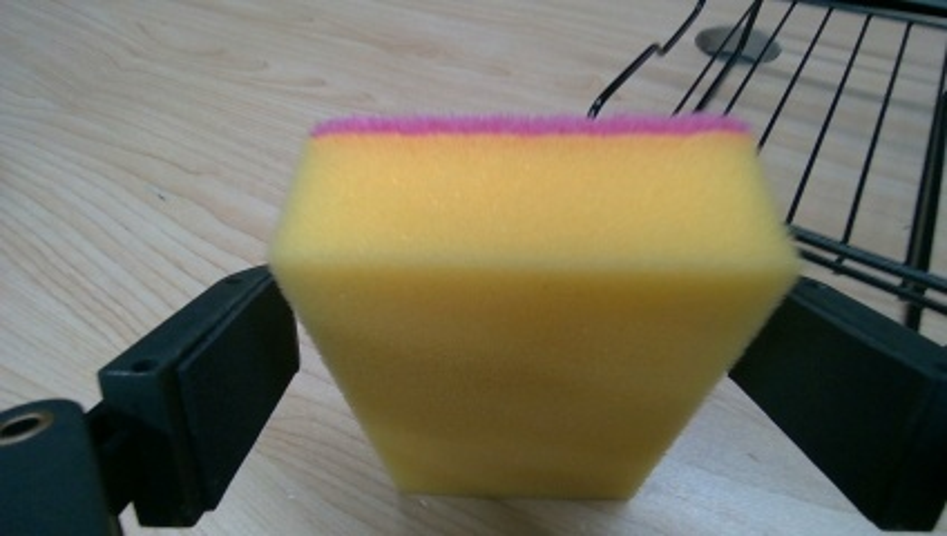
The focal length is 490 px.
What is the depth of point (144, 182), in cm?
24.8
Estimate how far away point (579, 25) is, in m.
0.326
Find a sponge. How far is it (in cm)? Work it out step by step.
Pixel: (537, 264)
Endpoints: (296, 308), (776, 305)
Apparent span = sqrt((776 - 296)**2 + (308 - 305)**2) = 480 px
Actual span ~ 5.9 cm
Distance from the camera = focal length * actual span / apparent span = 490 * 5.9 / 480 = 6.0 cm
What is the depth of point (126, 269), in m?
0.211
